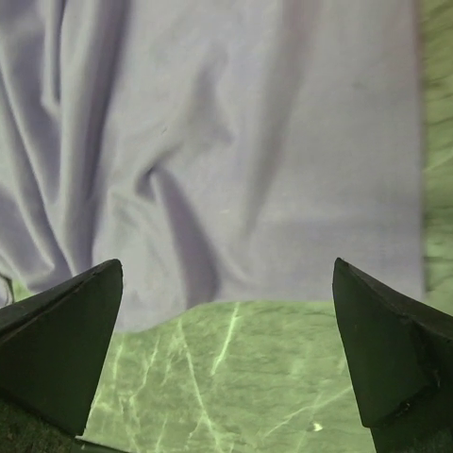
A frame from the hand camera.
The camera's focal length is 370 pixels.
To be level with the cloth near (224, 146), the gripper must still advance 0.10 m.
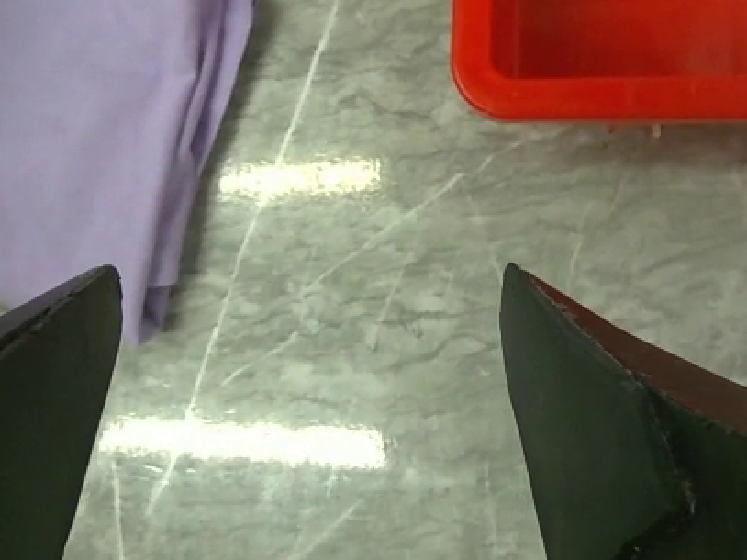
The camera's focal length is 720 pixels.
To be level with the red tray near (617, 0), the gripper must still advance 0.18 m.
